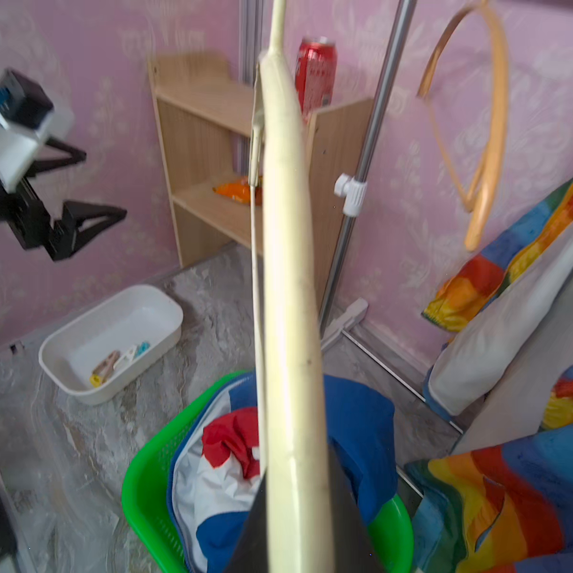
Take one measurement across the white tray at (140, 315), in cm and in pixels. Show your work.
Real size ≈ 17.4 cm
Edge pixels: (89, 310), (140, 374)
Size in pixels = sqrt((140 - 89)^2 + (374 - 310)^2) = 82 px
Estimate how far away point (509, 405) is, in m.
0.45
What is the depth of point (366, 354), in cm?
77.7
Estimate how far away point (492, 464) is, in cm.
39.1
